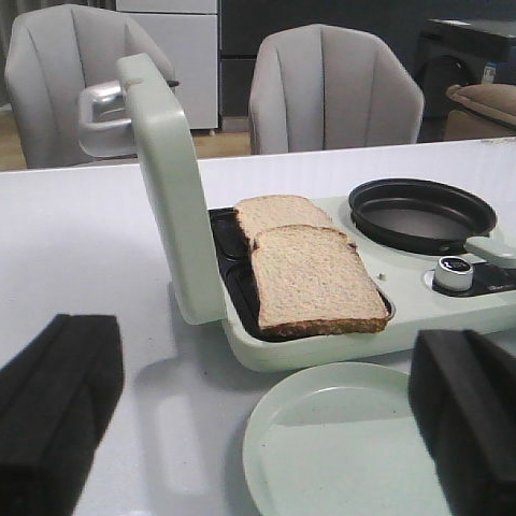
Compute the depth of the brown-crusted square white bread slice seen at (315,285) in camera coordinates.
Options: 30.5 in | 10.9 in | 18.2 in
18.2 in

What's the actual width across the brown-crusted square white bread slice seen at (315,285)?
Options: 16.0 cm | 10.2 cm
10.2 cm

